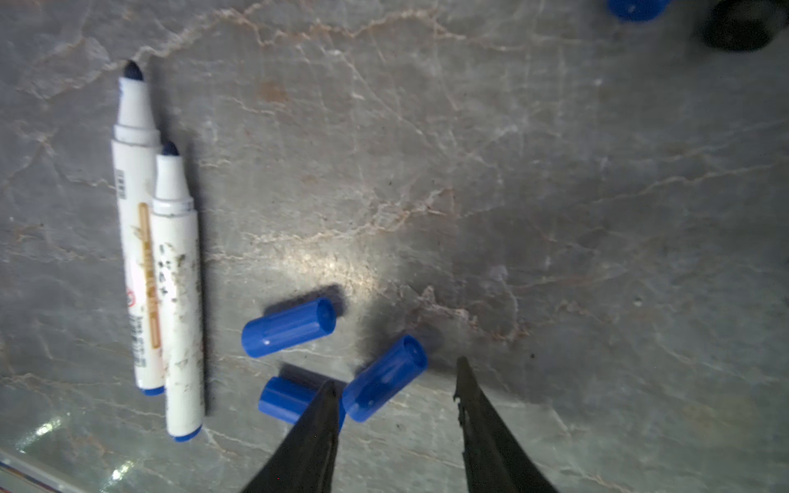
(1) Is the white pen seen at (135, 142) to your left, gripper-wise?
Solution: yes
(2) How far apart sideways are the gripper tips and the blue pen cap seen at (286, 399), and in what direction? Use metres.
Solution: 0.045 metres left to line up with the blue pen cap seen at (286, 399).
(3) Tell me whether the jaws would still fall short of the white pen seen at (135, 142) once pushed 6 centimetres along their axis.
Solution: no
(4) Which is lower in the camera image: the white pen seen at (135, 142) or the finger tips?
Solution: The finger tips are lower in the camera image.
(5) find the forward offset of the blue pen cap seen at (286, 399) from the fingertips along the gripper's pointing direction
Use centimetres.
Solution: 1.1 centimetres from the fingertips.
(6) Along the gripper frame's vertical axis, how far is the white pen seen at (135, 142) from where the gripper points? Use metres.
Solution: In gripper coordinates, the vertical correction needed to align with the white pen seen at (135, 142) is 0.072 metres up.
